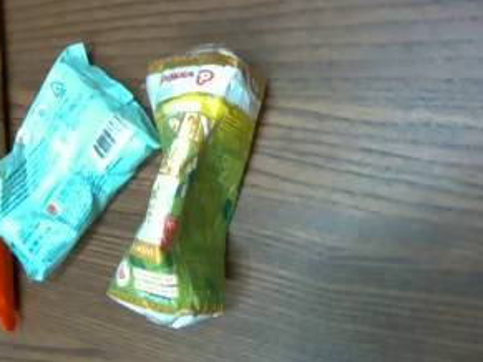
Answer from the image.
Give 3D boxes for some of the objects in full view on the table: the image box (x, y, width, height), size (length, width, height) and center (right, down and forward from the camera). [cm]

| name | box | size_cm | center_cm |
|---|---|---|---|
| green yellow snack pouch | [110, 45, 157, 284] | [13.3, 5.4, 6.6] | [-2.4, 0.4, 27.8] |

